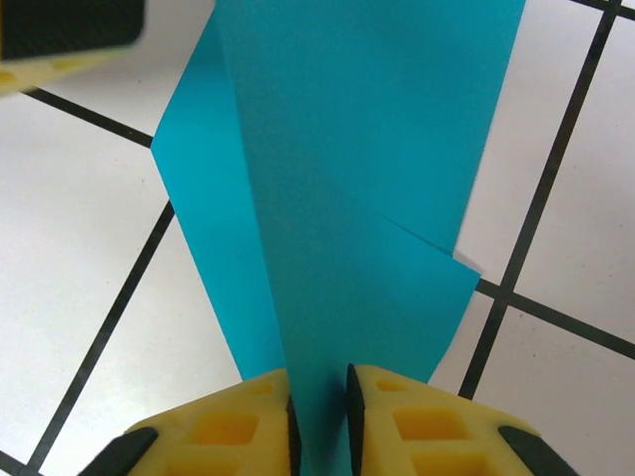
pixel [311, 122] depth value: 11.9 cm
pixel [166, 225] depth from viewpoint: 11.9 cm
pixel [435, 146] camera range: 11.5 cm
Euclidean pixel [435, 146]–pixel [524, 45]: 4.8 cm
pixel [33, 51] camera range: 6.4 cm
